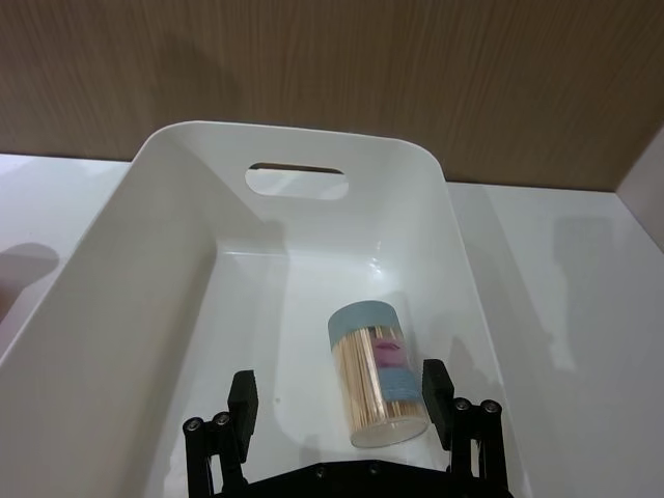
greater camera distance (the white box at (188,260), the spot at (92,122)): the spot at (92,122)
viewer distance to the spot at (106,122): 41.6 cm
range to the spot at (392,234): 34.0 cm
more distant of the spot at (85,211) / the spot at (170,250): the spot at (85,211)
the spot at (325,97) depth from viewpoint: 39.9 cm
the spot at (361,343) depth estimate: 25.6 cm
